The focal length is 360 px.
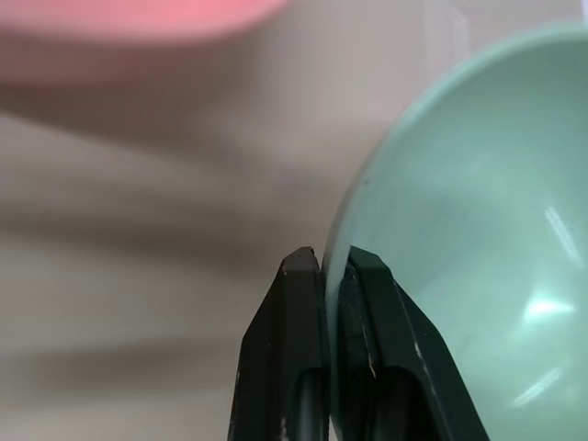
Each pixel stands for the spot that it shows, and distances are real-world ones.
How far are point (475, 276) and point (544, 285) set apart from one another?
0.027m

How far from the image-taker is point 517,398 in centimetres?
12.8

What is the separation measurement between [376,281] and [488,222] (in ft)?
0.239

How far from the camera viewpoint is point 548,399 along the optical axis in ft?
0.418

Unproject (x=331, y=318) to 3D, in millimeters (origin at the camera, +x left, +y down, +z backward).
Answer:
(-8, 20, -73)

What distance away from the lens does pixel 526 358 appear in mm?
132

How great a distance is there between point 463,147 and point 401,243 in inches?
1.32

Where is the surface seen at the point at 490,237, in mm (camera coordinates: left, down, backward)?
(-70, 6, -125)

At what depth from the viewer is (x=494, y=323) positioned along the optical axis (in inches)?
5.19

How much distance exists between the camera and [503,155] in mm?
112

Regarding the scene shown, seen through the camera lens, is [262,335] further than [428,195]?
No

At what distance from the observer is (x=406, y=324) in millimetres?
64

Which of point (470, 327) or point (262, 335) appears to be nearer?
point (262, 335)

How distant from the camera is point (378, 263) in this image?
2.99 inches

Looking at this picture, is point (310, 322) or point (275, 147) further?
point (275, 147)

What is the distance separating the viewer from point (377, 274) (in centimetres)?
7.3

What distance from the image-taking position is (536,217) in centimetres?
12.3

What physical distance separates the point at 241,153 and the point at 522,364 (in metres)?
0.128

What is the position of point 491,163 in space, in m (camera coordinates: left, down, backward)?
(-0.063, -0.018, -0.113)

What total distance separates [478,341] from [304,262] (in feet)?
0.302
